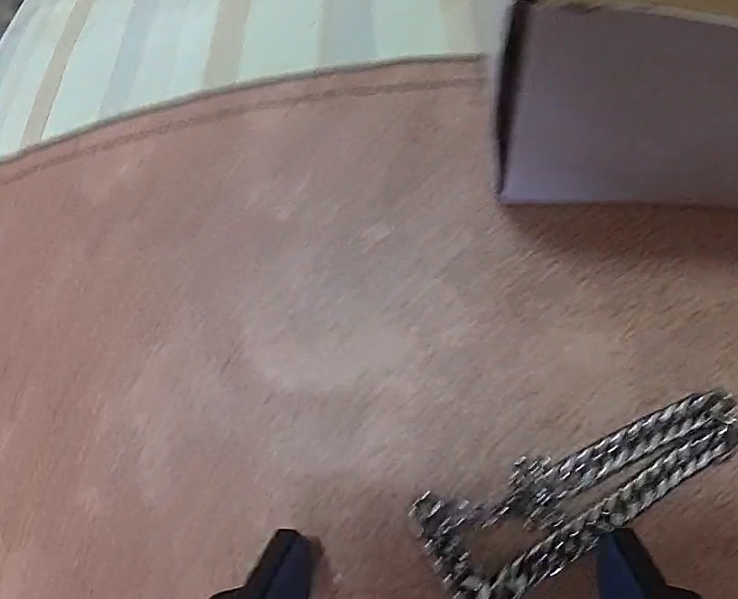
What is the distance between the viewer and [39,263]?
0.160 metres

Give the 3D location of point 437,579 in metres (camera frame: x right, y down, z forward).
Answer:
(0.014, 0.063, 0.113)

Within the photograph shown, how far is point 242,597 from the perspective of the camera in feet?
0.276

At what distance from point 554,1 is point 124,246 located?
0.132 m

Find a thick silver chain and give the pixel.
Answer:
(575, 502)

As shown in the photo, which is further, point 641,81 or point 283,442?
point 283,442

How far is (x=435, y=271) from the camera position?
0.137m

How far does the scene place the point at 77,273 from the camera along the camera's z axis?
15.6 cm

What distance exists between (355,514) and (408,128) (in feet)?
0.341

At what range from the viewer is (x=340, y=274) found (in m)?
0.141

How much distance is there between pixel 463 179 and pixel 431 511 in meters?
0.085

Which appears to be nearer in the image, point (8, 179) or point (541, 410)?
point (541, 410)

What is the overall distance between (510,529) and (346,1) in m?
0.175

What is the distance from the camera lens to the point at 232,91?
168mm

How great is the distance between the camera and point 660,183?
0.401 ft

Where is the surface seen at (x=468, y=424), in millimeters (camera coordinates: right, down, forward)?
(23, 29, 124)

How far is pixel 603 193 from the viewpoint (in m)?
0.131

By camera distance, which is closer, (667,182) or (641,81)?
(641,81)
